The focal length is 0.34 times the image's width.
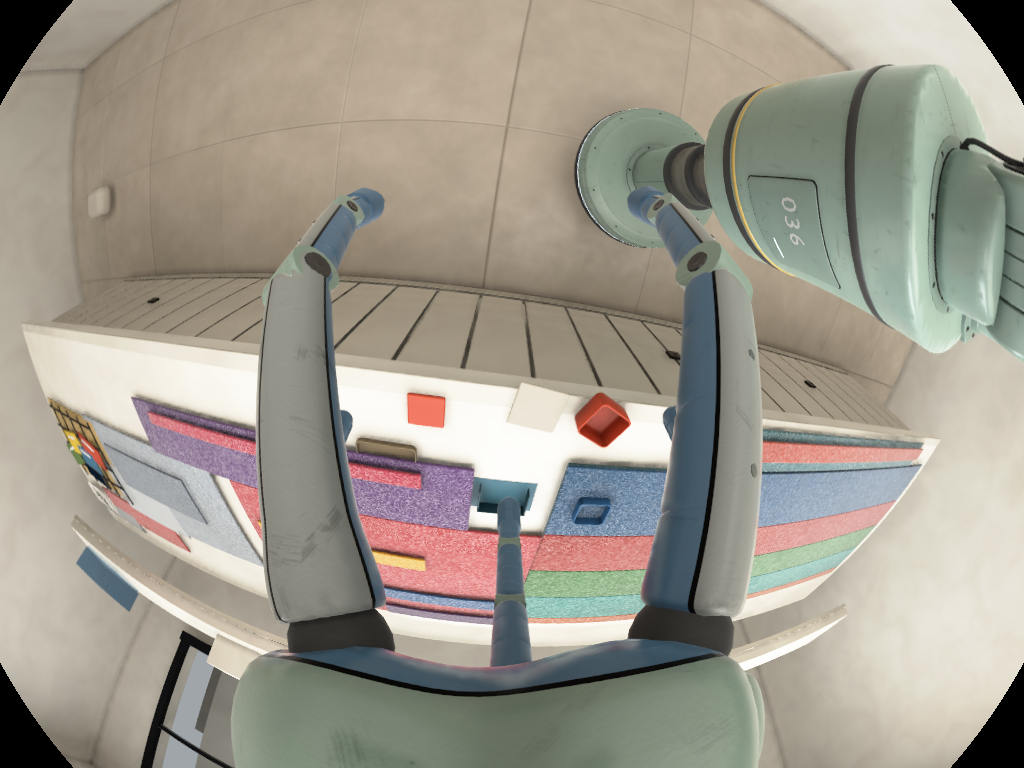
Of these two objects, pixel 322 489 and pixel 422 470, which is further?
pixel 422 470

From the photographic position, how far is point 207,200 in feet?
3.21

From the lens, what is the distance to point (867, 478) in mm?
747

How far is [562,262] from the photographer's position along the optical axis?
1.21 meters

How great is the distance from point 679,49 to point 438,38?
2.833ft

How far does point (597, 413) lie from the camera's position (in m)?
0.59

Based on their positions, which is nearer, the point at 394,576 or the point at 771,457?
the point at 771,457

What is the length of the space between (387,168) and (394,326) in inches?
25.31

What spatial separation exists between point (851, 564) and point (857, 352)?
5.674 ft

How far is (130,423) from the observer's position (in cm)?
62.5

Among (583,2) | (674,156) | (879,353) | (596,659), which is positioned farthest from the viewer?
(879,353)

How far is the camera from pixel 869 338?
1329mm

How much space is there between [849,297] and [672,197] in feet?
1.14

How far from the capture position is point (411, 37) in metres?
0.76

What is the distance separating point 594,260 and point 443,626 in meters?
1.50

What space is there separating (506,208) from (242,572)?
179.3 centimetres

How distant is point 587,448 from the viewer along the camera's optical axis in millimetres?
636

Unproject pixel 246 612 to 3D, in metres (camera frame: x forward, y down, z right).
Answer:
(2.016, 2.034, -2.363)

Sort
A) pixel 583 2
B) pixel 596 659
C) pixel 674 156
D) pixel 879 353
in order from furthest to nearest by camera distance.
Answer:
1. pixel 879 353
2. pixel 583 2
3. pixel 674 156
4. pixel 596 659

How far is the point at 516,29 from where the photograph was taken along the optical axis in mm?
759

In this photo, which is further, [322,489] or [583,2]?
[583,2]

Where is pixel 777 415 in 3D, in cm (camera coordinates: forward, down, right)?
(65.7, 7.4, 62.1)

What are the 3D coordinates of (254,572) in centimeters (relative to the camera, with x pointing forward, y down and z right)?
(99.9, 75.6, -103.3)
